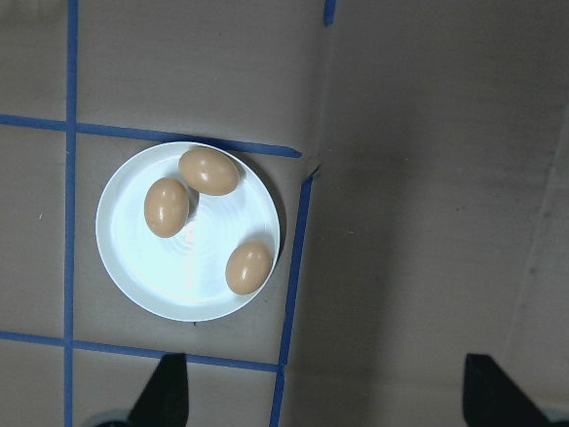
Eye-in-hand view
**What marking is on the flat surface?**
Blue lines forming a grid

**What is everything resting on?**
A flat grey-brown surface

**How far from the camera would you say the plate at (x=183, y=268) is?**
It's about 46.9cm away.

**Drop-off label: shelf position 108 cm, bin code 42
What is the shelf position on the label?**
The shelf position is 108 cm.

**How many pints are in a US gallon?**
Eight pints

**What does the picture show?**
A round white plate holding three brown eggs sits on a grey-brown surface marked with blue lines, with dark gripper fingers at the bottom edge.

